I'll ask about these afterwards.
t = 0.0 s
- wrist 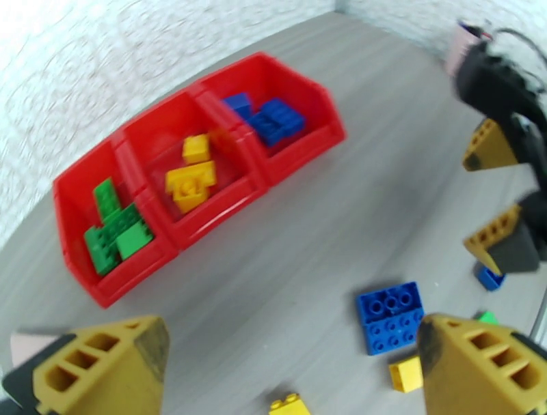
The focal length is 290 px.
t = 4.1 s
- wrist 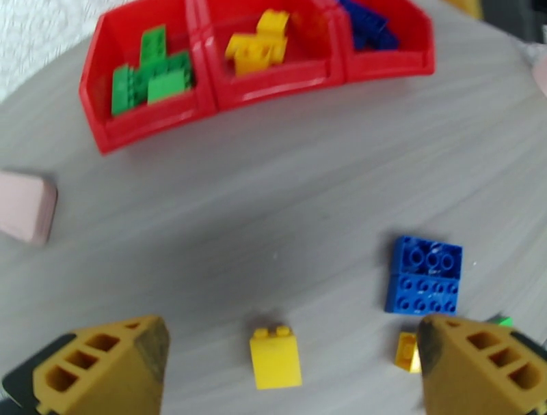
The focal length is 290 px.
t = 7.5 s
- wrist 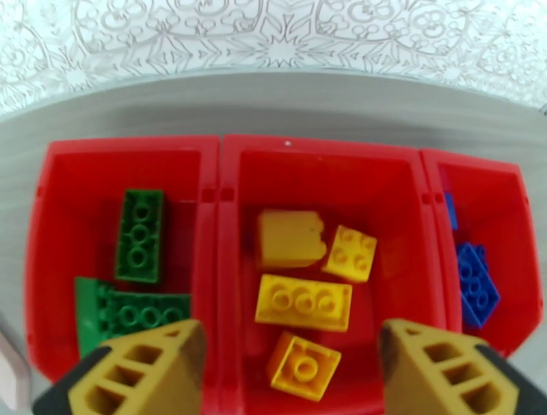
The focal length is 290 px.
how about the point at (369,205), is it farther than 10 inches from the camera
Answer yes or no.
No

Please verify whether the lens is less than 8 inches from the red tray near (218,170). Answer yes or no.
Yes

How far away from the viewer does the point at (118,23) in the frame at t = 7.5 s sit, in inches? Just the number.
8

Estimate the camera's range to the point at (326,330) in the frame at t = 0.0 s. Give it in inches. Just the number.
10

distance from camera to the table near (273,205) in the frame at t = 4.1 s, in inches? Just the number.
9

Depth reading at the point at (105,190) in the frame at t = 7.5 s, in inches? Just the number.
7

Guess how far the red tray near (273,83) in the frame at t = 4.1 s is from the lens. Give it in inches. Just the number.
9

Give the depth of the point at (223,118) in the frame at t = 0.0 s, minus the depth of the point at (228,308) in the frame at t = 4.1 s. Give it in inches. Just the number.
4

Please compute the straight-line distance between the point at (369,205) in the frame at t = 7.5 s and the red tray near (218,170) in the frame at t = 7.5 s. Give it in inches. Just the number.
5

